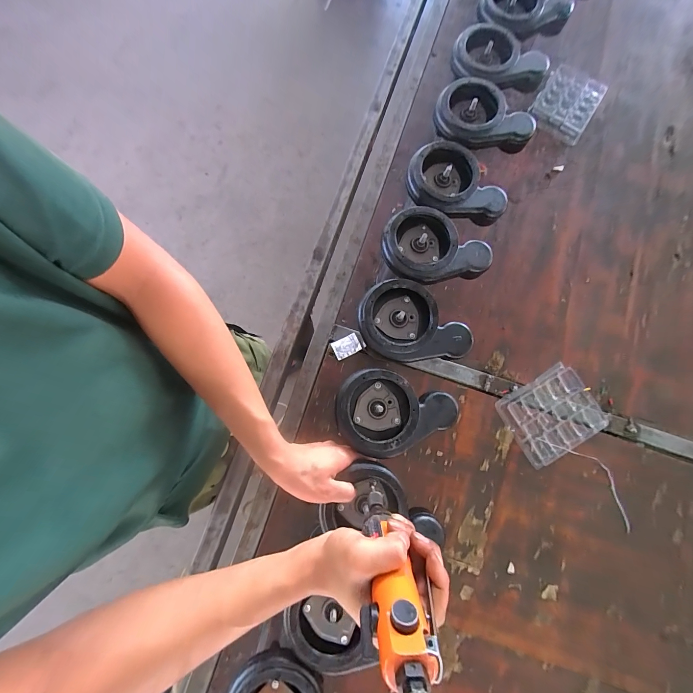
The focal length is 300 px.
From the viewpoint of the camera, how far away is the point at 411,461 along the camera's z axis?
1.905 feet

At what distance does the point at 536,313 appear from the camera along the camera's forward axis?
611 mm

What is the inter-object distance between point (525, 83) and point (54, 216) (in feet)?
2.575

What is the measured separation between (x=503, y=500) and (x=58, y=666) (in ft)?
2.059

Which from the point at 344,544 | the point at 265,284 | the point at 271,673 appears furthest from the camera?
the point at 265,284

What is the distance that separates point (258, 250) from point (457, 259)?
1.294m

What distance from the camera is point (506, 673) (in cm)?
52.2

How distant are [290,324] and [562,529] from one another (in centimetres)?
65.7

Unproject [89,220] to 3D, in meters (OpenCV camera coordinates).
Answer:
(-0.189, -0.093, 0.217)

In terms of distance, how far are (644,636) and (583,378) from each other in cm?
47.9

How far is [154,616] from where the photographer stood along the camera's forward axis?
0.264 metres

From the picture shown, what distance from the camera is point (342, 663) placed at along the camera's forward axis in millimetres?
357

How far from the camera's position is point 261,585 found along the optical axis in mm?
270

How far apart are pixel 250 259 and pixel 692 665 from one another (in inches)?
72.03

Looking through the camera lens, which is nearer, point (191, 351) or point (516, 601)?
point (191, 351)

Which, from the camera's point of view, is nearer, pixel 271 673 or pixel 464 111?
pixel 271 673

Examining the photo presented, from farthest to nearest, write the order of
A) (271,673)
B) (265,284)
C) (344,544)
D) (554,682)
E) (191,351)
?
(265,284), (554,682), (271,673), (191,351), (344,544)

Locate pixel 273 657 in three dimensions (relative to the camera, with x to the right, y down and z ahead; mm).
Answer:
(-90, 383, 363)

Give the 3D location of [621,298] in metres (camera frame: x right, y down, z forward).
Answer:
(0.592, -0.103, 0.636)

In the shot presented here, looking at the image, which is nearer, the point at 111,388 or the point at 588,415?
the point at 111,388

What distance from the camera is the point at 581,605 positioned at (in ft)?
1.786

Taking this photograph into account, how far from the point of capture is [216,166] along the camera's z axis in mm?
1577

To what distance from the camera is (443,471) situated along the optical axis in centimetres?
57.9
